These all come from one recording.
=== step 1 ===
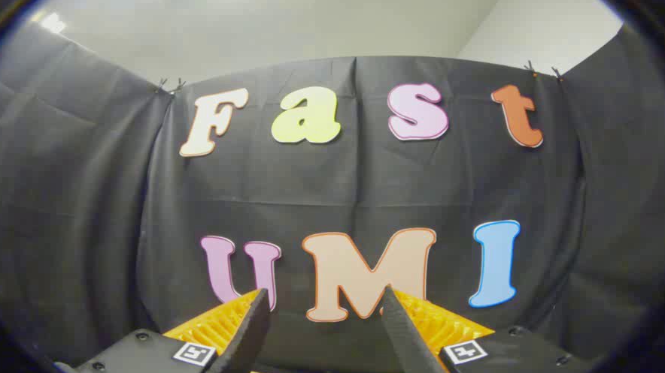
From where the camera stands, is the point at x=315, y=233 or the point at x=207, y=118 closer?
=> The point at x=315, y=233
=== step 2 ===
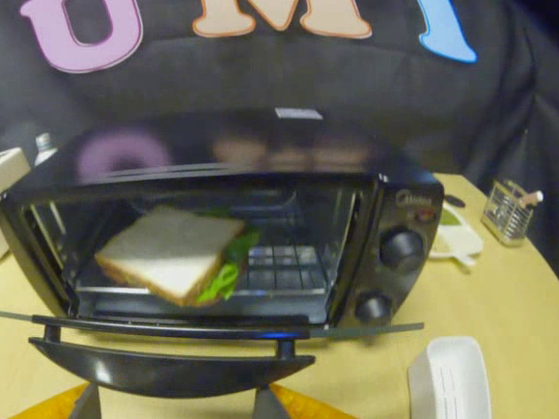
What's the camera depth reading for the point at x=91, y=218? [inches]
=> Roughly 11.8 in
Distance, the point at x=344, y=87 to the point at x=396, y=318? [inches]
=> Roughly 20.3 in
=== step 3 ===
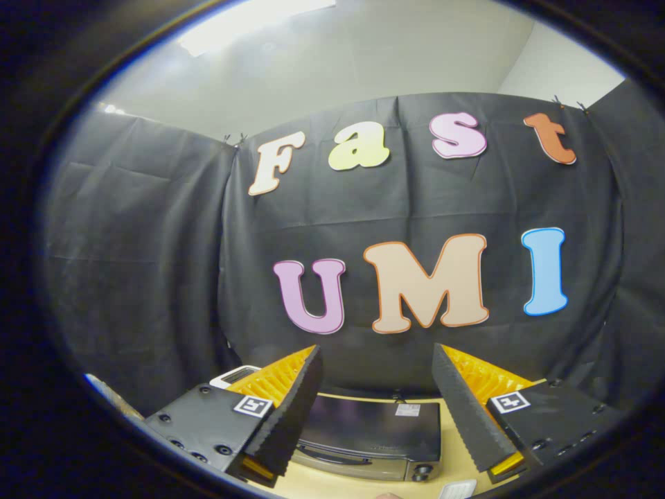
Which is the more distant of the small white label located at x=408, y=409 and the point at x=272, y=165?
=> The point at x=272, y=165
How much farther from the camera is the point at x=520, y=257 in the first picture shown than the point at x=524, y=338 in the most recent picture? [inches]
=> 4.1 in
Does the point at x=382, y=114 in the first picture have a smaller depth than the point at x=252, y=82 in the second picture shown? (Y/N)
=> N
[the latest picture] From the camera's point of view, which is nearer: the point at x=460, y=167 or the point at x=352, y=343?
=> The point at x=460, y=167
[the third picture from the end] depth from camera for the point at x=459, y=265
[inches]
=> Roughly 23.4 in
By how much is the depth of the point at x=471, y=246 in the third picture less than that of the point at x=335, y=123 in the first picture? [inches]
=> 7.0 in
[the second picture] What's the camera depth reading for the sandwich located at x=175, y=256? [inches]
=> Roughly 9.4 in
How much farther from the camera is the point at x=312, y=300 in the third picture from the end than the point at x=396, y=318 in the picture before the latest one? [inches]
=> 11.6 in
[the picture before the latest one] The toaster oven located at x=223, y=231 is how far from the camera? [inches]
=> Roughly 10.5 in
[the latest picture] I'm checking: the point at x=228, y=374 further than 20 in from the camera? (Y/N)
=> Y
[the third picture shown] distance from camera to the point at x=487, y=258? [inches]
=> Roughly 21.3 in
